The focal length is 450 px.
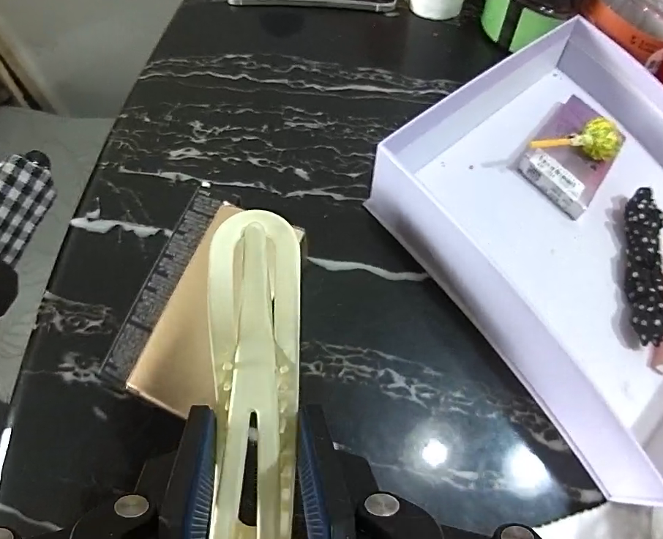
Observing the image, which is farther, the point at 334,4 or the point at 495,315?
the point at 334,4

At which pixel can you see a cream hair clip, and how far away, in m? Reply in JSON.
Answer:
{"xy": [255, 386], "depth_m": 0.100}

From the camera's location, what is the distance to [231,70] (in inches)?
11.81

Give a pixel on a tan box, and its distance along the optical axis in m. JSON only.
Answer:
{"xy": [192, 305], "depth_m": 0.193}

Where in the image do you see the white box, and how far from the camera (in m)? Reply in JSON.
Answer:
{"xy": [500, 239], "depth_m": 0.245}

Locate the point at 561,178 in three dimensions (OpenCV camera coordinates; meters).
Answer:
(0.141, -0.056, 0.244)

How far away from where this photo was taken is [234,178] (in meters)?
0.263

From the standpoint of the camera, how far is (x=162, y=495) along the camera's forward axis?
7.4 cm

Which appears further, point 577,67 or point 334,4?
point 334,4

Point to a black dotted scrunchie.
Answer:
[646,276]

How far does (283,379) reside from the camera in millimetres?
102

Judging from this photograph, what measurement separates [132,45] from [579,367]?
0.702 meters

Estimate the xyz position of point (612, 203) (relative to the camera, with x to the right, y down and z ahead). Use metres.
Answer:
(0.190, -0.046, 0.258)

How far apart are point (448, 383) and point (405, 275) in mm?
61

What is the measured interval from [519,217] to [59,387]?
11.11 inches

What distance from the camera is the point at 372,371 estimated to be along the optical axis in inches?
8.69

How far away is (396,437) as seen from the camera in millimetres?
208

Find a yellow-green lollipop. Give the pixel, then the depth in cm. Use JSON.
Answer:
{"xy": [598, 138], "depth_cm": 23.4}

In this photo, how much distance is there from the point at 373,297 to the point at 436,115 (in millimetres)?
100

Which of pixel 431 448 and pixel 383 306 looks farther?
pixel 383 306

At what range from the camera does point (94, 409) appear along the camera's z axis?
0.683ft

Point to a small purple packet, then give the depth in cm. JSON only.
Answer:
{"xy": [569, 170], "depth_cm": 24.7}

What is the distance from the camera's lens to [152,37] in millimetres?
574
